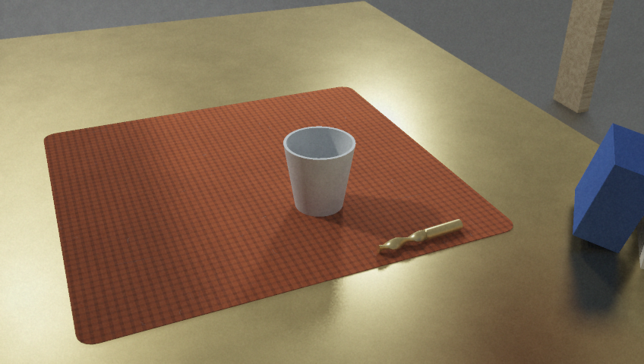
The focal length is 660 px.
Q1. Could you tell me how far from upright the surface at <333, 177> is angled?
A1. 9 degrees

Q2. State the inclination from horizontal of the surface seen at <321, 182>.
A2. 81 degrees

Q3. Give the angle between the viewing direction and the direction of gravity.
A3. 59 degrees

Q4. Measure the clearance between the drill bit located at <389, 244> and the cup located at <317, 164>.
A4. 76 millimetres

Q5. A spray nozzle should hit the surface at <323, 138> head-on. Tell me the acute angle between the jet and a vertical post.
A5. 81 degrees

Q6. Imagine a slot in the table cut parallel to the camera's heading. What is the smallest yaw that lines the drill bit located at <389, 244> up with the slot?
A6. 63 degrees

